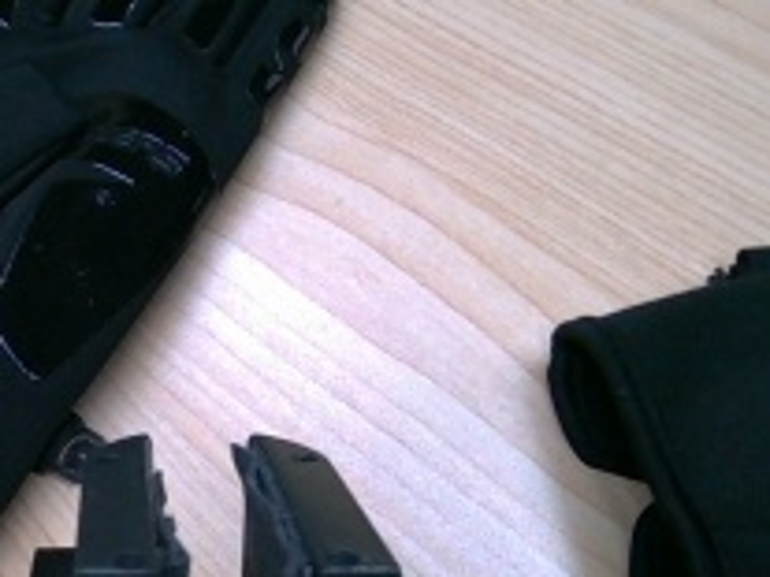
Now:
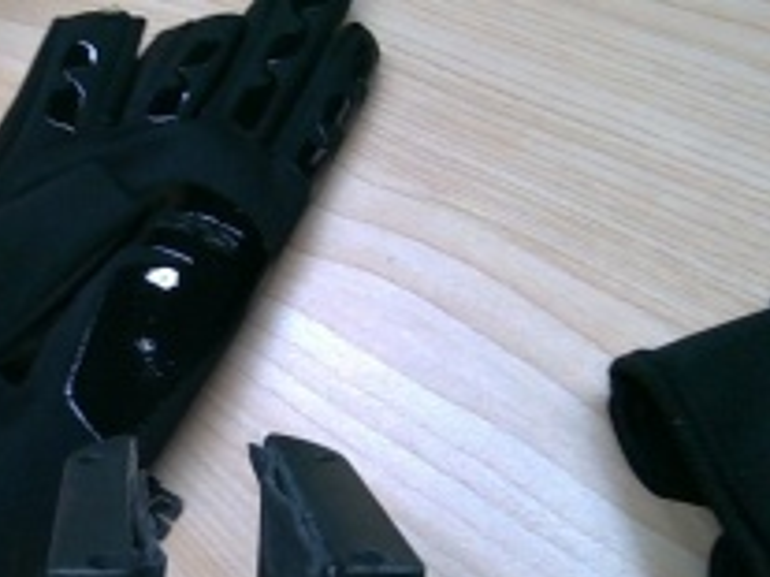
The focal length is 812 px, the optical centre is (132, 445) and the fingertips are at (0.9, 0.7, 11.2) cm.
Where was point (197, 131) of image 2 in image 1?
[145, 42]
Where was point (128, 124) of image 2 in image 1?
[69, 26]
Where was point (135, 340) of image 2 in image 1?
[67, 264]
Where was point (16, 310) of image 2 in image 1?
out of view
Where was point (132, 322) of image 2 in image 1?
[64, 244]
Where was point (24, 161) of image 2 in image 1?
out of view
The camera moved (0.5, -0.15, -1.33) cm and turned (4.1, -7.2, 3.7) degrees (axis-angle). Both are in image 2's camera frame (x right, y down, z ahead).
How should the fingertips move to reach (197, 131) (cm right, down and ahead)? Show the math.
In image 1: (145, 42)
Lens distortion: small
Corrected for the turn = (145, 42) rotated by (-4.1, 7.2, -3.7) degrees = (222, 106)
Parallax in x = 222 - 197 = 25 px
Pixels from centre = 222 - 132 = 90 px
Depth = (focal length * move right - pixels from centre * move ahead) / parallax = (812 * 0.5 - 90 * (-1.33)) / 25 = (406 - (-119.7)) / 25 = 525.7 / 25 = 21.0 cm
Right of the camera = (x - centre x) * depth / focal length = (197 - 132) * 21.0 / 812 = 1.7 cm
Down from the camera = (y - centre y) * depth / focal length = (131 - 445) * 21.0 / 812 = -8.1 cm
From the fingertips = (right, down, depth) - fingertips = (1.7, -8.1, 21.0) - (0.9, 0.7, 11.2) = (0.8, -8.8, 9.8) cm
If I closed now, would that point be between the fingertips? no
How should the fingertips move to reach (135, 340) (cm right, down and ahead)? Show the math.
In image 1: (67, 264)
Lens distortion: small
Corrected for the turn = (67, 264) rotated by (-4.1, 7.2, -3.7) degrees = (160, 326)
Parallax in x = 160 - 135 = 25 px
Pixels from centre = 160 - 132 = 28 px
Depth = (focal length * move right - pixels from centre * move ahead) / parallax = (812 * 0.5 - 28 * (-1.33)) / 25 = (406 - (-37.24)) / 25 = 443.24 / 25 = 17.7 cm
Right of the camera = (x - centre x) * depth / focal length = (135 - 132) * 17.7 / 812 = 0.1 cm
Down from the camera = (y - centre y) * depth / focal length = (340 - 445) * 17.7 / 812 = -2.3 cm
From the fingertips = (right, down, depth) - fingertips = (0.1, -2.3, 17.7) - (0.9, 0.7, 11.2) = (-0.8, -3.0, 6.5) cm
If I closed now, would that point be between the fingertips? no
